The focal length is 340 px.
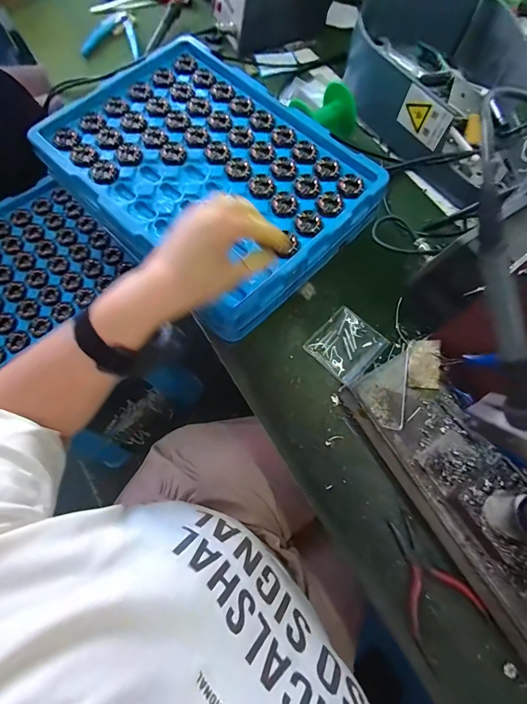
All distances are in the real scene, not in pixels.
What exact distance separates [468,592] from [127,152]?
0.605m

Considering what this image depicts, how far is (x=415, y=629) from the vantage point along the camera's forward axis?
1.024ft

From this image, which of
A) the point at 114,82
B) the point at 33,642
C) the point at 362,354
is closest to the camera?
the point at 33,642

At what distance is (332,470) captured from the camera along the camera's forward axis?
0.369m

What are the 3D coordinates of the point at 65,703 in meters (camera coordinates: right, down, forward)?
(-0.088, 0.156, 0.152)

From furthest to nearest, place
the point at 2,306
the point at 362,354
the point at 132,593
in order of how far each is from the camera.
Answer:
1. the point at 2,306
2. the point at 362,354
3. the point at 132,593

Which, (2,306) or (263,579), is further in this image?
(2,306)

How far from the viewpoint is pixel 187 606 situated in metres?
0.225

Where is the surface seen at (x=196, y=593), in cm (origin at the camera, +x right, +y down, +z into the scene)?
(-4.6, 16.6, 23.5)

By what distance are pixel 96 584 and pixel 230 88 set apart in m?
0.562

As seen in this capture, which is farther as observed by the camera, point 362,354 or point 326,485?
point 362,354

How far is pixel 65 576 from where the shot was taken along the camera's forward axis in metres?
0.196

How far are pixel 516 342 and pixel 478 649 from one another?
310mm

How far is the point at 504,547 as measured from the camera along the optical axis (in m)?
0.270

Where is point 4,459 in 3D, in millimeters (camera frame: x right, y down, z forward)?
(-188, 78, 248)

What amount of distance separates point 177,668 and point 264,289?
0.297 m

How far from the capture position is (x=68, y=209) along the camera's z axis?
1.926ft

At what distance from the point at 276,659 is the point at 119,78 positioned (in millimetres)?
659

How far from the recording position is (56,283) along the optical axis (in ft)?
1.782

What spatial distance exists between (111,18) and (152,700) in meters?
0.871

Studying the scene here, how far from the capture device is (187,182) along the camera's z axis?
0.417 meters

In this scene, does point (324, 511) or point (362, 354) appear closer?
point (324, 511)

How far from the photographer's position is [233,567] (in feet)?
0.883
